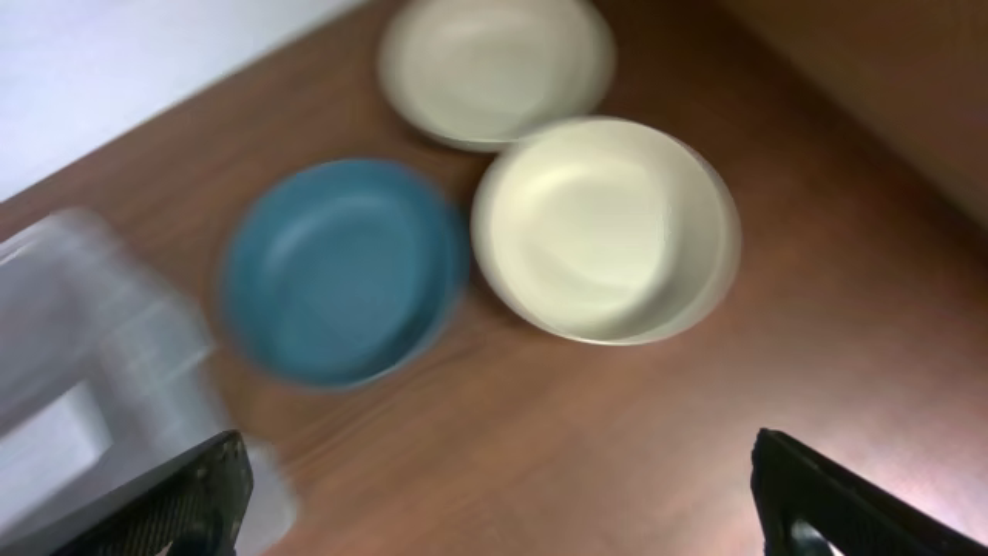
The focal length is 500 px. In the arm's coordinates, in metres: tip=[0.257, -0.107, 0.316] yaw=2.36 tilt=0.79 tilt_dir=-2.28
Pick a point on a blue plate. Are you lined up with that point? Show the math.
Blue plate: pixel (348, 260)
Spot straight below the gripper: (520, 464)
Offset right in the picture ≈ -0.156 m
Offset up in the picture ≈ 0.176 m
Picture right, in the arm's axes = (cos(yaw), sin(yaw)) = (cos(2.36), sin(2.36)) = (-0.710, 0.704)
Picture up, in the arm's axes = (-sin(yaw), cos(yaw)) = (-0.704, -0.710)
Move = offset right · picture right + offset up · picture up = -0.156 · (-0.710, 0.704) + 0.176 · (-0.704, -0.710) = (-0.013, -0.235) m
Target = tip + move = (0.257, -0.107) + (-0.013, -0.235) = (0.244, -0.342) m
Length of the move = √((-0.013)² + (-0.235)²) = 0.235 m
Lined up (within 0.02 m)? 0.235 ≥ 0.02, so no
